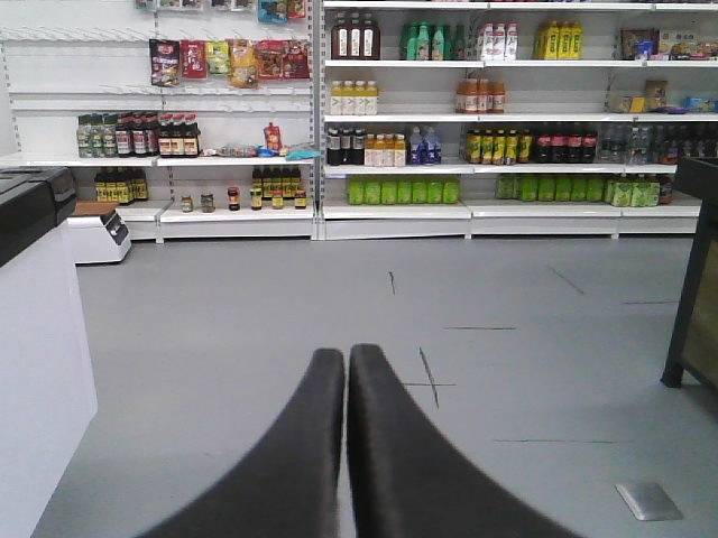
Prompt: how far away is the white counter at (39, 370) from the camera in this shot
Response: 0.88 metres from the camera.

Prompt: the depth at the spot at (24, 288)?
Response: Looks like 0.83 metres.

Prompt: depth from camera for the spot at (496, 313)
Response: About 2.33 metres from the camera.

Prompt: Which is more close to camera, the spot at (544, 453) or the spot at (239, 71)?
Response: The spot at (544, 453), it seems.

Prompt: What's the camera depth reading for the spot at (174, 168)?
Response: I'd say 3.44 metres.

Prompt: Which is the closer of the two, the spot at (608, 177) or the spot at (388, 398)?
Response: That would be the spot at (388, 398).

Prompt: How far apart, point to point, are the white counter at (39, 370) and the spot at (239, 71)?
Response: Somewhere around 2.66 metres.

